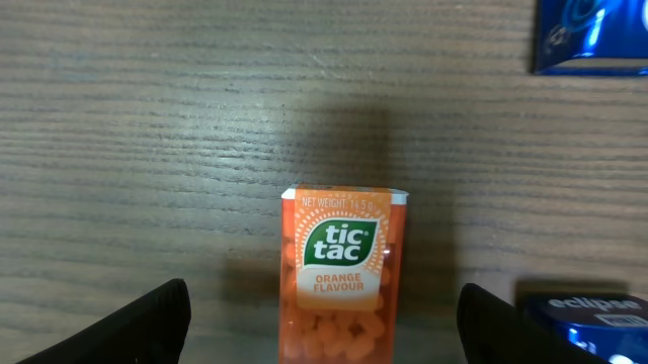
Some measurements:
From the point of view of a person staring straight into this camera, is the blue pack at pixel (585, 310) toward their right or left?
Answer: left
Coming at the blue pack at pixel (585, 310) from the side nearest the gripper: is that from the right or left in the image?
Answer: left
